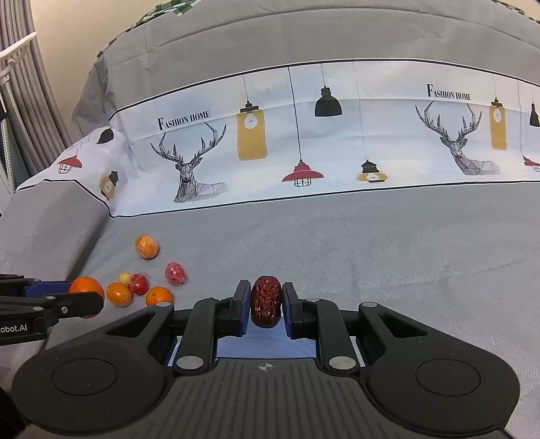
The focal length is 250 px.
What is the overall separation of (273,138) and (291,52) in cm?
19.5

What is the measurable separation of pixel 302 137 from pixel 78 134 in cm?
75.1

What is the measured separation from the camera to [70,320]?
0.31 metres

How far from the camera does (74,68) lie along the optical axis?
638 millimetres

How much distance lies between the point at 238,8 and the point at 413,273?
0.60 meters

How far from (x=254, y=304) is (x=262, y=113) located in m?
0.47

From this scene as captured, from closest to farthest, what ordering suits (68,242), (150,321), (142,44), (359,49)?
(150,321) → (68,242) → (359,49) → (142,44)

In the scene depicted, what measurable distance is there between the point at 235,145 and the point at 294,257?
0.990 ft

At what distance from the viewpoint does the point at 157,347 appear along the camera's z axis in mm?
67

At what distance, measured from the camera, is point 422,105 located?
455 millimetres

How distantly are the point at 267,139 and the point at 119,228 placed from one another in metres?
0.37

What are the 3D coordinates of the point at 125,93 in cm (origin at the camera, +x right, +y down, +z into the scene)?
(-35.2, -31.1, 51.5)

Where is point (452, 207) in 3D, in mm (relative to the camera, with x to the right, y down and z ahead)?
(304, -21, 356)

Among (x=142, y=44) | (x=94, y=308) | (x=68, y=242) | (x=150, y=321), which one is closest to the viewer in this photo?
(x=150, y=321)

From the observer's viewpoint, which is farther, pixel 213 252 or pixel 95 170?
pixel 95 170

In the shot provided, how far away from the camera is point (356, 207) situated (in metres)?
0.41

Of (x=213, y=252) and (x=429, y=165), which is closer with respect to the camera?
(x=213, y=252)

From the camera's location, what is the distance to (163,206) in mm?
529

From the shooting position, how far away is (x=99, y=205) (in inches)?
18.65

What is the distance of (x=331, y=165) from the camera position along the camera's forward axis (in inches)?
19.92

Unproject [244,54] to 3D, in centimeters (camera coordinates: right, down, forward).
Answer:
(-5.2, -35.0, 47.1)

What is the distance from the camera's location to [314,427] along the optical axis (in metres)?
0.04

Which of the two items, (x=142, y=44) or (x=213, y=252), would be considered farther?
(x=142, y=44)
